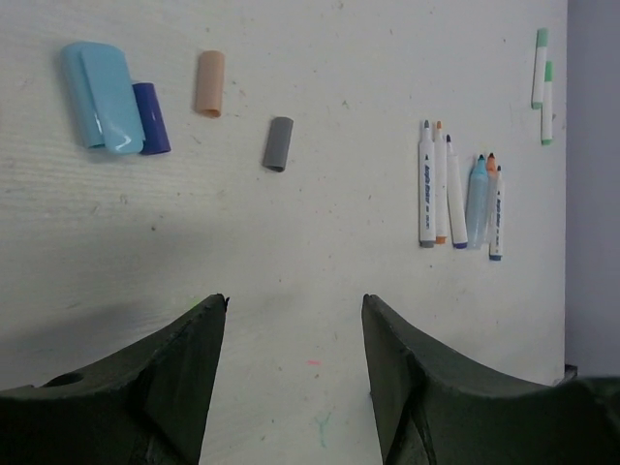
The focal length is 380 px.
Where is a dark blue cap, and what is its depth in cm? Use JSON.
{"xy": [156, 142], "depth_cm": 16.6}
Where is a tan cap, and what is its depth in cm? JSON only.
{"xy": [209, 82], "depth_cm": 18.6}
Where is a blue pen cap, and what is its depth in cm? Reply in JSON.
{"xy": [95, 67], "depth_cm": 14.4}
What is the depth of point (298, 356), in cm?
24.0
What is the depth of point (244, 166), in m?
0.21
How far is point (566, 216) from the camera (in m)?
0.70
